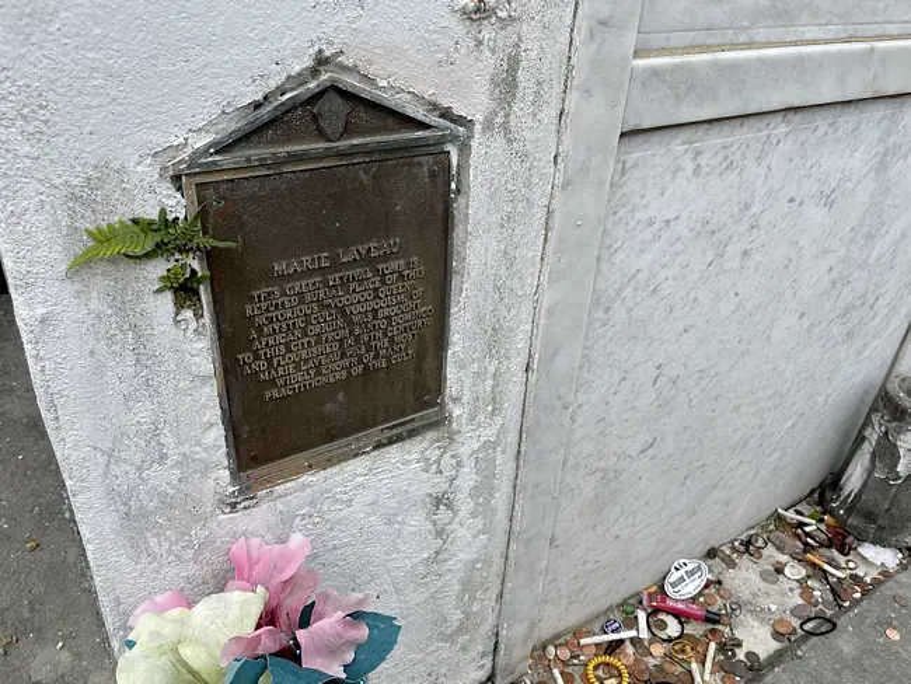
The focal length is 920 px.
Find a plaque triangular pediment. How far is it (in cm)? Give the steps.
Position in the image: (320, 128)
Opposite edges: (171, 167), (454, 125)
Apparent size = sqrt((454 - 171)^2 + (167 - 125)^2) = 286 px
Physical size ≈ 31.0 cm
Depth = focal length * physical size / apparent size = 920 * 31.0 / 286 = 99.7 cm
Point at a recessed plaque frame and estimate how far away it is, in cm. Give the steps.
Position in the image: (331, 161)
Opposite edges: (323, 464), (339, 77)
Apparent size = sqrt((339 - 323)^2 + (464 - 77)^2) = 387 px
Physical size ≈ 44.3 cm
Depth = focal length * physical size / apparent size = 920 * 44.3 / 387 = 105.3 cm
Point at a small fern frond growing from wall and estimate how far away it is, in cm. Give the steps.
Position in the image: (154, 247)
Opposite edges: (86, 233), (236, 245)
Apparent size = sqrt((236 - 86)^2 + (245 - 233)^2) = 150 px
Physical size ≈ 15.5 cm
Depth = focal length * physical size / apparent size = 920 * 15.5 / 150 = 95.1 cm
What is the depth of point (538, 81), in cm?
113.8
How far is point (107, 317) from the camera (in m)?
0.972
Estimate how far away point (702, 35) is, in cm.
133.8
